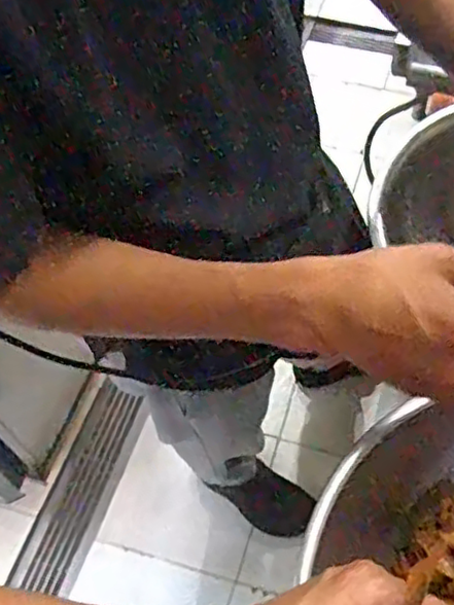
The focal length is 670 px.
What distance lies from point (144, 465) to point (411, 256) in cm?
122.1

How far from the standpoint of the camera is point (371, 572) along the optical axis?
0.302 metres

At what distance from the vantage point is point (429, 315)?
353mm

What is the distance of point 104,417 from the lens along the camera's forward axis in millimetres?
1359

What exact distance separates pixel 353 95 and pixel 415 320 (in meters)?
1.832

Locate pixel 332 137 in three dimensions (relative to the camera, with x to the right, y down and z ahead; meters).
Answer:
(0.295, -0.462, 1.808)

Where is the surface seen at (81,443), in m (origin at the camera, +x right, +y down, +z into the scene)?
(-0.279, 0.275, 1.367)

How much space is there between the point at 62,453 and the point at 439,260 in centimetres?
112.9

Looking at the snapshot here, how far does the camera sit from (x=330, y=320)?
1.241 feet

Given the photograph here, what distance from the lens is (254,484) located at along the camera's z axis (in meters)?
1.383

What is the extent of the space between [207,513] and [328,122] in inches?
42.28

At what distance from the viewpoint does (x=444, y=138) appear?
0.662 m

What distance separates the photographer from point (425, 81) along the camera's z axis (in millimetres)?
1027

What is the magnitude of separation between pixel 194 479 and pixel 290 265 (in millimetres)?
1120

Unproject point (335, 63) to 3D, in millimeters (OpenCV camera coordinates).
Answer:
(354, -780, 2097)

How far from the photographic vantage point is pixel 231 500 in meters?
1.397

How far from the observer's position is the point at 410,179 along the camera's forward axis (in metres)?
0.685
